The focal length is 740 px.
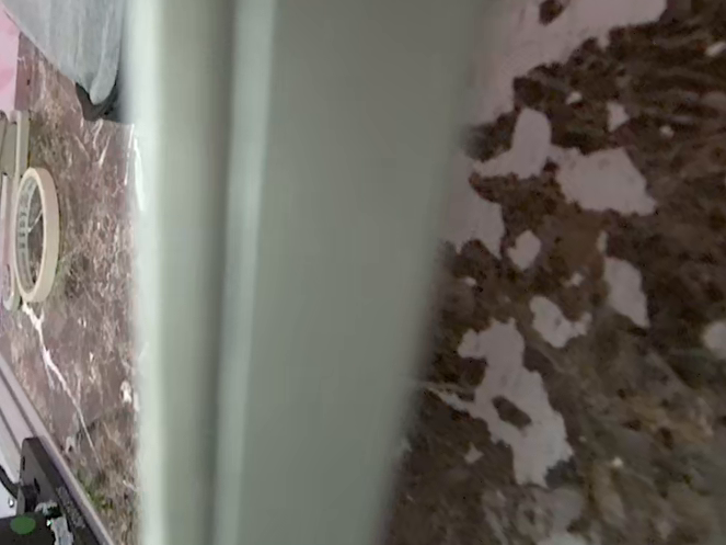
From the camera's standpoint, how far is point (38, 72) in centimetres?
51.3

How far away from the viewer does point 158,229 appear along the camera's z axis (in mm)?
49

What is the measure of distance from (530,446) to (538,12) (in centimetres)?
9.8

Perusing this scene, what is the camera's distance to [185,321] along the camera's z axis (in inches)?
1.99

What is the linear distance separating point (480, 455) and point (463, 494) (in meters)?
0.012

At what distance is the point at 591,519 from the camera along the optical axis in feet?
0.604

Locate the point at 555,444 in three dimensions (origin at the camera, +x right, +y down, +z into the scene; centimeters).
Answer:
(4.2, 3.6, 19.0)

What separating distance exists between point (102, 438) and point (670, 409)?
1.094 feet

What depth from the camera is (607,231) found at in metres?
0.178

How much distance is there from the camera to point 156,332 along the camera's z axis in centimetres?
5.1

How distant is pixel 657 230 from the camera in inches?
6.65

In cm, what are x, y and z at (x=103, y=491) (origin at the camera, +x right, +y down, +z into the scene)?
(-15.2, 11.7, 41.6)

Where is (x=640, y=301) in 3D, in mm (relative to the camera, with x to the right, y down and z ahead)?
(56, 4, 173)

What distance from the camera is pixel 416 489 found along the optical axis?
22.4 centimetres

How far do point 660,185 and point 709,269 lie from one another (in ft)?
0.059

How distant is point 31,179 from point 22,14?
0.402ft

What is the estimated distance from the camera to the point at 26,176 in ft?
1.666
